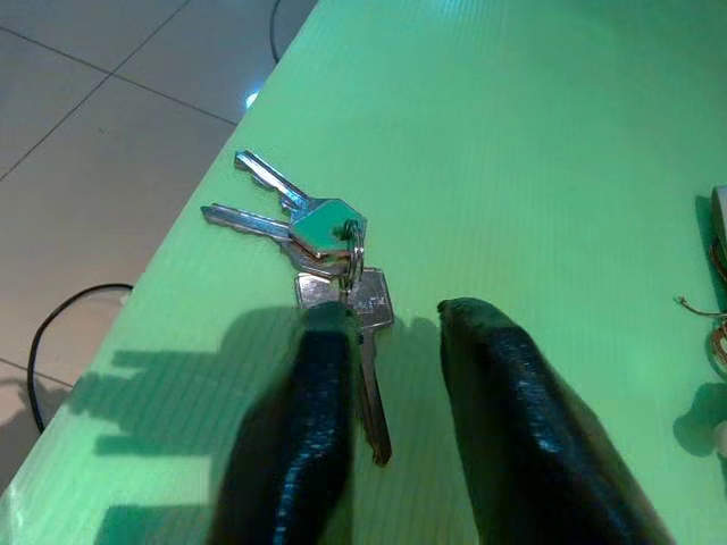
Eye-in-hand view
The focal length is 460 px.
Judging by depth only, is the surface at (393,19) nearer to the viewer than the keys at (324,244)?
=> Nope
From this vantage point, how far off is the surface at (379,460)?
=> 10.5 centimeters
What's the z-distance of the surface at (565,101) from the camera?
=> 21.5 centimeters
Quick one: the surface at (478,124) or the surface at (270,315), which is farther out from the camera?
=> The surface at (478,124)
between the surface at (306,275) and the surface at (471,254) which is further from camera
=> The surface at (471,254)
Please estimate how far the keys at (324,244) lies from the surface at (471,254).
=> 5.0 centimeters
